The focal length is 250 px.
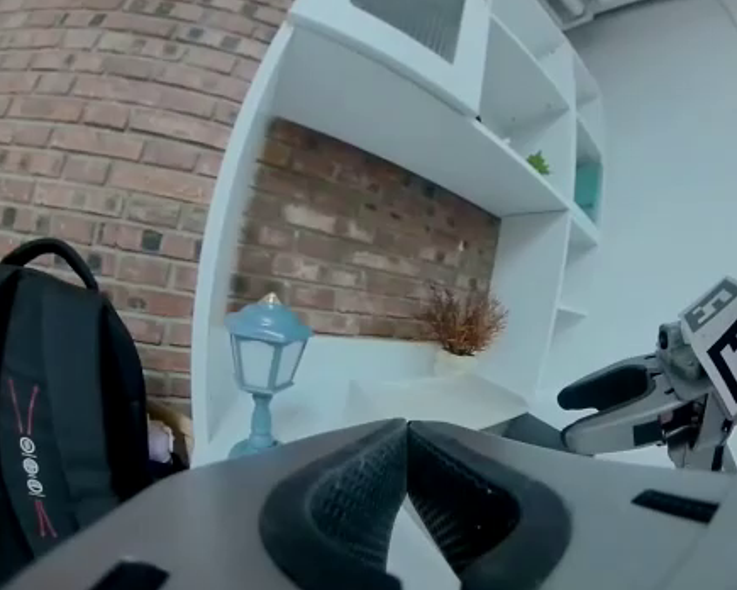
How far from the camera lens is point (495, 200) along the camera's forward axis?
2.054ft

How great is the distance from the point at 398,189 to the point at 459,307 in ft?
1.155

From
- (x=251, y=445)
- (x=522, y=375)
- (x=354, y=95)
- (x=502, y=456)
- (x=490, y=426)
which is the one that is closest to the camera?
(x=502, y=456)

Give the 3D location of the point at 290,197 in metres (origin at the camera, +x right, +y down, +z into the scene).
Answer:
(-0.174, -0.212, 0.540)

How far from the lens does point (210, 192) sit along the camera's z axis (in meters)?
0.468

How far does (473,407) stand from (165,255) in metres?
0.611

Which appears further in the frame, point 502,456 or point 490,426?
point 490,426

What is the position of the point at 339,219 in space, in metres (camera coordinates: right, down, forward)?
(-0.070, -0.178, 0.597)

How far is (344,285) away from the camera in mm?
627

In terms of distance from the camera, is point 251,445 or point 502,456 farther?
point 251,445

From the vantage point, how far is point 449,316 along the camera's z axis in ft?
1.898

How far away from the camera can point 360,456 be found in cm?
7.8

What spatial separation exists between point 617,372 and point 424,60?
0.450 meters

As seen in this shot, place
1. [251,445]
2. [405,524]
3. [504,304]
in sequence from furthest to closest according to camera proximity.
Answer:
[504,304], [251,445], [405,524]

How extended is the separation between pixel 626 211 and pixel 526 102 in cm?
49.7

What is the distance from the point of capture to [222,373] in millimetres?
430

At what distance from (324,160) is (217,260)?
41.5 centimetres

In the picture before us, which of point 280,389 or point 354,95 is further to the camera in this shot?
point 354,95

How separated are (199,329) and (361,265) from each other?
0.442m

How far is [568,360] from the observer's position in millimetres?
691

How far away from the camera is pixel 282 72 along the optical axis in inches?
12.16

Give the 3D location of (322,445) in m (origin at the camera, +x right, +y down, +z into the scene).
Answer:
(-0.018, 0.054, 0.085)

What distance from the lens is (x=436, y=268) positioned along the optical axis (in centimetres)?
74.6
